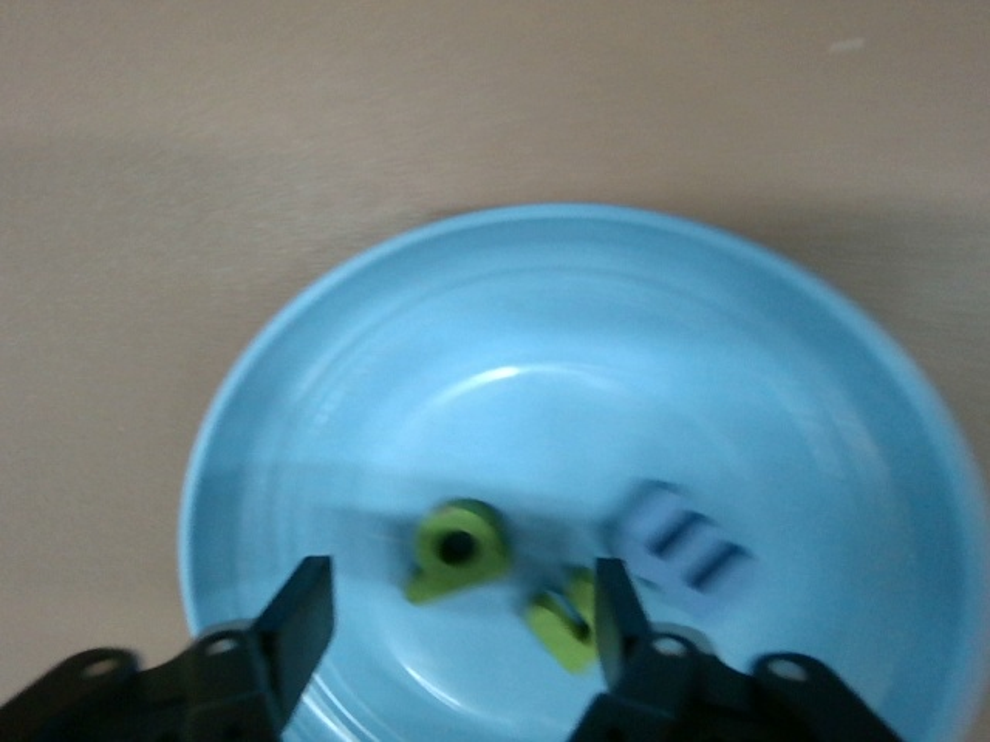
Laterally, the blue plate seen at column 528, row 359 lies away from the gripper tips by two centimetres right.
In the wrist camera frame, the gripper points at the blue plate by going up.
